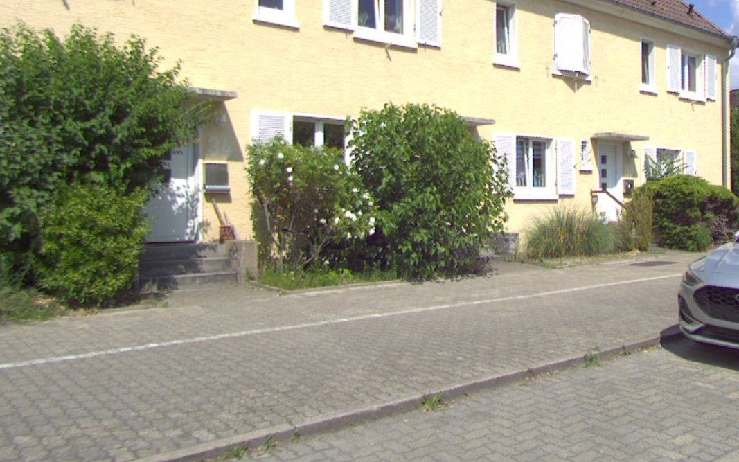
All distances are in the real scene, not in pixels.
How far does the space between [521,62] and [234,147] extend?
23.5ft

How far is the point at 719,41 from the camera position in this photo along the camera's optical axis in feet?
65.2

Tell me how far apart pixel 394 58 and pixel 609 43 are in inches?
273

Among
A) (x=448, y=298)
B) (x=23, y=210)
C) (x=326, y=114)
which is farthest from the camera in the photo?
(x=326, y=114)

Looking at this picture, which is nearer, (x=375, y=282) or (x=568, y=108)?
(x=375, y=282)

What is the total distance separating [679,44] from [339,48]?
450 inches

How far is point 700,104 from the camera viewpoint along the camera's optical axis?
64.0ft

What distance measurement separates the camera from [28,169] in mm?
7889

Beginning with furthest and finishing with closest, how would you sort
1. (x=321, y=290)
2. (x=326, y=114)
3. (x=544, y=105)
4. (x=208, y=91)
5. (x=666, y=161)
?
1. (x=666, y=161)
2. (x=544, y=105)
3. (x=326, y=114)
4. (x=208, y=91)
5. (x=321, y=290)

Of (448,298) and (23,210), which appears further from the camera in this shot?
(448,298)

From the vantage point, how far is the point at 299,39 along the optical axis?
12.2 meters

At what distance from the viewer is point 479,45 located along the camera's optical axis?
47.8 ft

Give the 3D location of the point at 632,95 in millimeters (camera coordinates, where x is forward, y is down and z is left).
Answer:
(17651, -3491, -7079)

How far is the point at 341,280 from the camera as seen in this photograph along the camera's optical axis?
1035cm

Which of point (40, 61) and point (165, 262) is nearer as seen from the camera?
point (40, 61)

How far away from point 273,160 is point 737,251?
21.6 feet

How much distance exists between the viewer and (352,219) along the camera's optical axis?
1011 cm

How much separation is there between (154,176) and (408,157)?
383 cm

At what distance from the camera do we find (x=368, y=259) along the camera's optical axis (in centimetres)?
1153

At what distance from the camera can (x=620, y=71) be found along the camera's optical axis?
56.8ft

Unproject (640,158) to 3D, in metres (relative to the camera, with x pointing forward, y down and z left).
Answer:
(17.89, -1.87, -7.36)

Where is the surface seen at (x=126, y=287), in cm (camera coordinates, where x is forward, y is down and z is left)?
(861, 62, 283)

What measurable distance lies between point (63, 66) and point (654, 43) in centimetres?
1549
